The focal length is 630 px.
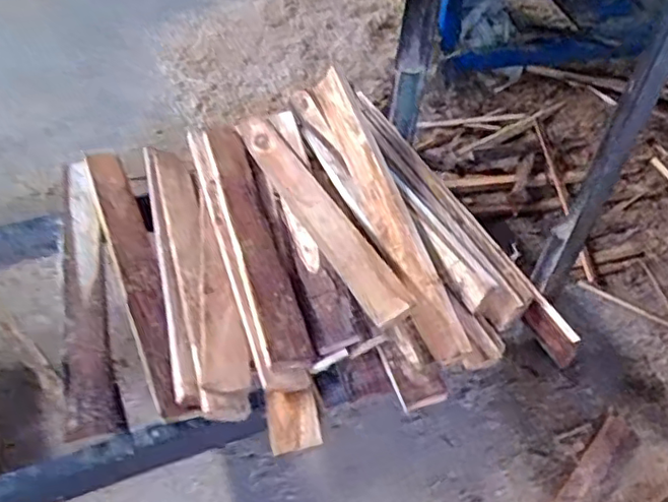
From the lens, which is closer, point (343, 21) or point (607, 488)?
point (607, 488)

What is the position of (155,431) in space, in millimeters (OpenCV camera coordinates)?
(-203, 205, 718)

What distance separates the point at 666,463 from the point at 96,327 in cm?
83.9

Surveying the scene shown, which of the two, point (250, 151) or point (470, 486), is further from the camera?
point (250, 151)

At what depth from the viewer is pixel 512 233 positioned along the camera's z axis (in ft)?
4.277

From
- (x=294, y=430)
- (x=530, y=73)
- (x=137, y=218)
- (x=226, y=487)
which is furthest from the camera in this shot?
(x=530, y=73)

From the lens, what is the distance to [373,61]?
1470 mm

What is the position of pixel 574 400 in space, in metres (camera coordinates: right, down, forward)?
(0.383, 0.239, 1.007)

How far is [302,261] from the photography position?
0.870 meters

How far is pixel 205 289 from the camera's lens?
0.811 metres

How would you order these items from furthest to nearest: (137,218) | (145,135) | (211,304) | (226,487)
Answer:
(145,135), (137,218), (226,487), (211,304)

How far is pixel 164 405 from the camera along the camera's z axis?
71.5 cm

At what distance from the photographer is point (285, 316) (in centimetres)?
76.2

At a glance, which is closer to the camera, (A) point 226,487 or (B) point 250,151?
(A) point 226,487

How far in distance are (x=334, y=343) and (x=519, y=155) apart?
0.889 m

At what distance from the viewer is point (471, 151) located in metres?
1.443

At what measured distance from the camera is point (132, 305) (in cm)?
82.0

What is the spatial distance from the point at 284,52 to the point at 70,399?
1.088 meters

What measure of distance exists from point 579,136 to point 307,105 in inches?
31.85

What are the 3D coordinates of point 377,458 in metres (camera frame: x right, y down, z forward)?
(0.063, 0.303, 0.921)

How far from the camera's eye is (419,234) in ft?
2.785

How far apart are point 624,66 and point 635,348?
102.7cm

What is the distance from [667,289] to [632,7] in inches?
40.11
